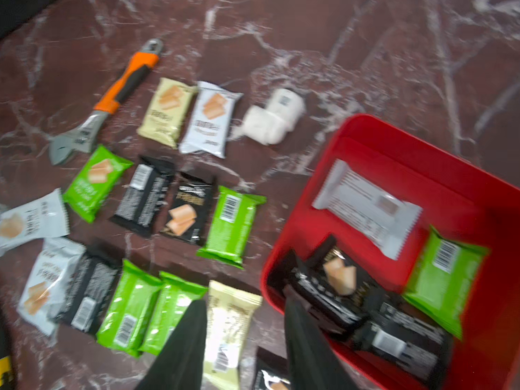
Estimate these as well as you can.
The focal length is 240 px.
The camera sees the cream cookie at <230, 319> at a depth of 237 mm.
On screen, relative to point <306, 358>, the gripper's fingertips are higher.
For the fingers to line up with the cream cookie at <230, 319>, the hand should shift 16 mm left.
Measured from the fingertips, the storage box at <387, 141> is 218 mm away.
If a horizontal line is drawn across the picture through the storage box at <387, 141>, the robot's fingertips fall below it.
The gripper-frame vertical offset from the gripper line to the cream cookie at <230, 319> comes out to 137 mm down.
